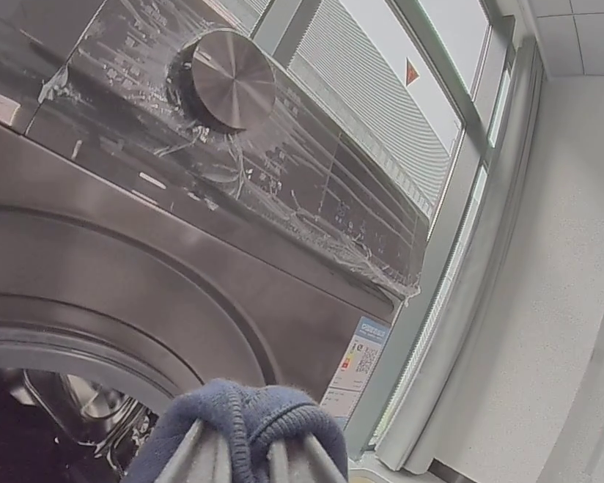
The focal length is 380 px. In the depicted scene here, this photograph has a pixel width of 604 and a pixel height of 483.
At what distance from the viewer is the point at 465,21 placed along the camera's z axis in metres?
1.950

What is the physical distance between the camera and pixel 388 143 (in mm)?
1672

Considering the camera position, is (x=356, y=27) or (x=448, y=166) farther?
(x=448, y=166)

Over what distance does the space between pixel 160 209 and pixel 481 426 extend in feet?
8.190

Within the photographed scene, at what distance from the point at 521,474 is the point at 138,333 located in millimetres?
2519

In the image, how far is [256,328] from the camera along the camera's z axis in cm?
26.9

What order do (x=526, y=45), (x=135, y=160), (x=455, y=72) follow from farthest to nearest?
(x=526, y=45) → (x=455, y=72) → (x=135, y=160)

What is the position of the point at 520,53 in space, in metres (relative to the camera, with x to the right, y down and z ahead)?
(1.557, -1.254, 2.305)

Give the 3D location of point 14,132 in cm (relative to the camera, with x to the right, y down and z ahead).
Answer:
(-12.9, -4.9, 13.7)

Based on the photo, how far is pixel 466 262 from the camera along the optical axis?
2187 mm

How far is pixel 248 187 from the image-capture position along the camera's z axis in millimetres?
227

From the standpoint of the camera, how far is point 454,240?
7.034ft

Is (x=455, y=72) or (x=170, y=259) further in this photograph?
(x=455, y=72)

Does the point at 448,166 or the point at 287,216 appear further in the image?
the point at 448,166

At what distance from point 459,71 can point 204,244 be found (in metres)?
2.264

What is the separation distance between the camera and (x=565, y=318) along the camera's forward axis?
6.693 ft

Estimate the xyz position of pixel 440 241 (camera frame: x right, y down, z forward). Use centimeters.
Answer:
(78.4, 0.6, 212.1)

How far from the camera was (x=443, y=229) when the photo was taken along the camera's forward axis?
2.131 m

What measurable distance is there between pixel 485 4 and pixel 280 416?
2.751 metres

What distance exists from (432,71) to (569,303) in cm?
154.9

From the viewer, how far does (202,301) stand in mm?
235

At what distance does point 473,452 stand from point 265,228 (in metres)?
2.463

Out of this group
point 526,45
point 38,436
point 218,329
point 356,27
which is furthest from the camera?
point 526,45
